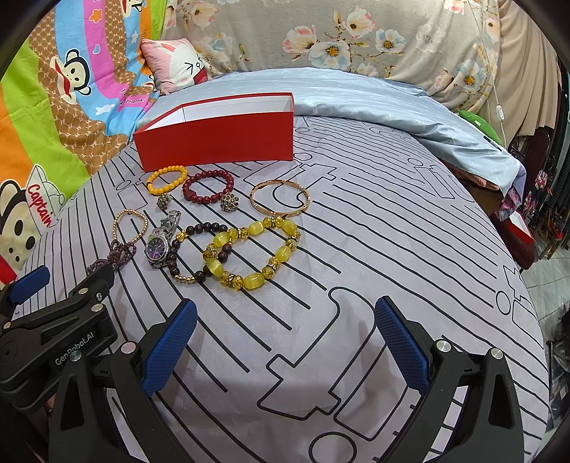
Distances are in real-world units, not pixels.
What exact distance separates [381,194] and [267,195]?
0.403 ft

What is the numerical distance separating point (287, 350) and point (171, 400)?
0.257 feet

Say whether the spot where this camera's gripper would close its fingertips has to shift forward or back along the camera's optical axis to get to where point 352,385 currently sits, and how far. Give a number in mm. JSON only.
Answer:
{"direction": "back", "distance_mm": 28}

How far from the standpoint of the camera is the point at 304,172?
0.252 m

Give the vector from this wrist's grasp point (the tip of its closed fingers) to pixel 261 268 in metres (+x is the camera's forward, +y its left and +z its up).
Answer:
(0.032, 0.020, 0.015)

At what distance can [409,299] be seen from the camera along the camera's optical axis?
0.137 meters

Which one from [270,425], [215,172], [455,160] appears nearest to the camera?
[270,425]

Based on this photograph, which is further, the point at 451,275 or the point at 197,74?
the point at 197,74

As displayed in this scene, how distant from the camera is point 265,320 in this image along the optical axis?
0.132 metres

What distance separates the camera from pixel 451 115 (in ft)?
2.184

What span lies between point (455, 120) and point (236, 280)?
3.165ft

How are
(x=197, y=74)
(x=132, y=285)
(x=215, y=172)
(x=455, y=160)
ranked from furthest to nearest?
(x=197, y=74), (x=455, y=160), (x=215, y=172), (x=132, y=285)

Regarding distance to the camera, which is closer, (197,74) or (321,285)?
(321,285)

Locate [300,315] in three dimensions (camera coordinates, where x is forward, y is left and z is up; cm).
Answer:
(13.4, -0.9, -4.8)

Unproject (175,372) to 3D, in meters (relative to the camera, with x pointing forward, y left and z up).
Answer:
(0.103, 0.067, -0.080)

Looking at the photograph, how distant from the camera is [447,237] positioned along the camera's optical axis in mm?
176

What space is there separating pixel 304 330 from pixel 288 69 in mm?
1206

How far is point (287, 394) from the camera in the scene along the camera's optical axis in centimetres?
9.9

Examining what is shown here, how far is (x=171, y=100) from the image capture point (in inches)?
22.12

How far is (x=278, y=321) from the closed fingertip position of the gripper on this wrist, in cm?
1.6

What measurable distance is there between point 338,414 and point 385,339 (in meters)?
0.050

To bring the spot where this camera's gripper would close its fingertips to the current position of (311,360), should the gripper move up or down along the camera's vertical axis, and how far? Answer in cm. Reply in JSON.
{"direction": "down", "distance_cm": 3.3}

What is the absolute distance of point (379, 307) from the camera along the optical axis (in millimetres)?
107

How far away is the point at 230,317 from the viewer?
0.133 metres

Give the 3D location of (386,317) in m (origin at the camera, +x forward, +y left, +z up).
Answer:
(0.098, -0.050, -0.039)

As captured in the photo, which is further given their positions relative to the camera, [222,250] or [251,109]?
[251,109]

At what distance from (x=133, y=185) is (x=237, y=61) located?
3.601 feet
